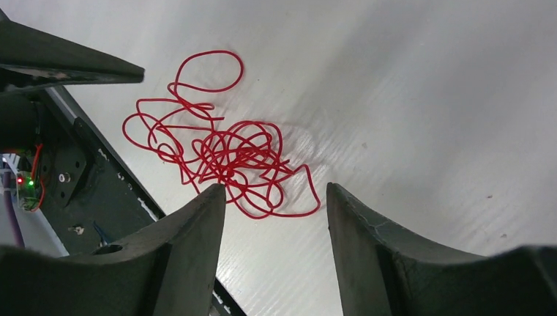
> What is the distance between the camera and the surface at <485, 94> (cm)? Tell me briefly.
Estimated at 16.4 cm.
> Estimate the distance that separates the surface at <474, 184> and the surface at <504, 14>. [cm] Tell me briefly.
They're about 8.8 cm apart.
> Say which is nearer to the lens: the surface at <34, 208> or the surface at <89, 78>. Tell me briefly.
The surface at <89, 78>, it seems.
